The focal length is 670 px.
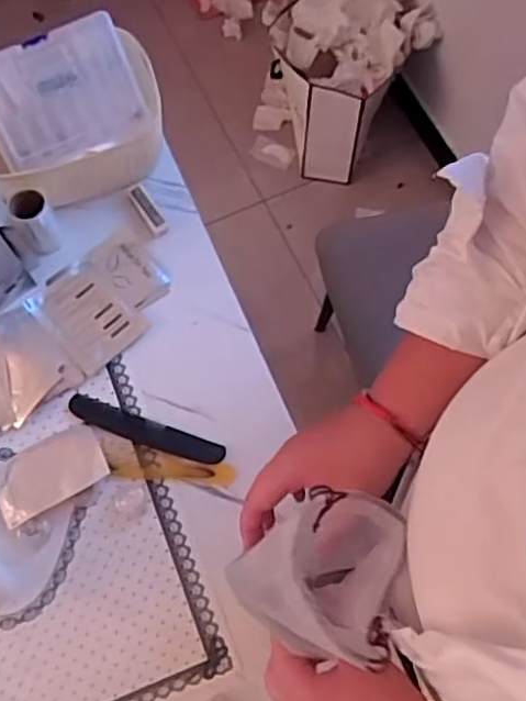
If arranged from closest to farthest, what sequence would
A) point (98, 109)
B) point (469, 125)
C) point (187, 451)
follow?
point (187, 451), point (98, 109), point (469, 125)

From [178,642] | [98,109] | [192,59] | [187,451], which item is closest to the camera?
[178,642]

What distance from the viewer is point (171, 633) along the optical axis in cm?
60.3

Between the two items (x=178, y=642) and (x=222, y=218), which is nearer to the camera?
(x=178, y=642)

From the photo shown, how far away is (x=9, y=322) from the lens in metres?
0.704

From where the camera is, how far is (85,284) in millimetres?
722

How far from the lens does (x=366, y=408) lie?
19.19 inches

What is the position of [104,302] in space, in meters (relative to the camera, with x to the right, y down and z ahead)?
(-0.169, -0.050, 0.716)

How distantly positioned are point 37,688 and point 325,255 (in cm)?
80.4

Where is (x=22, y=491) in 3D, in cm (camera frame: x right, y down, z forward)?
(-23.0, 13.6, 63.6)

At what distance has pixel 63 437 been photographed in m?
0.662

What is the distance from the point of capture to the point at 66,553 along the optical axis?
631 mm

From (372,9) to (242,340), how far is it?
109.1cm

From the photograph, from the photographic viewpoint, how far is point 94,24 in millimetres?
688

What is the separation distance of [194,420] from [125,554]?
0.475 feet

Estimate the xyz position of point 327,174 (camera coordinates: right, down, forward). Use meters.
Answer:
(0.156, -0.425, 1.645)

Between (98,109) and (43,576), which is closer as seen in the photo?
(43,576)

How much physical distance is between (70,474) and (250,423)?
18.2cm

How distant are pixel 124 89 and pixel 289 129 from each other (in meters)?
1.042

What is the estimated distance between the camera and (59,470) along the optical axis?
0.644 metres

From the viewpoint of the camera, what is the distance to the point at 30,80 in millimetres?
705

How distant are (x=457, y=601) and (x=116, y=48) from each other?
24.63 inches

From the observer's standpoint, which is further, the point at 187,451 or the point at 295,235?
the point at 295,235
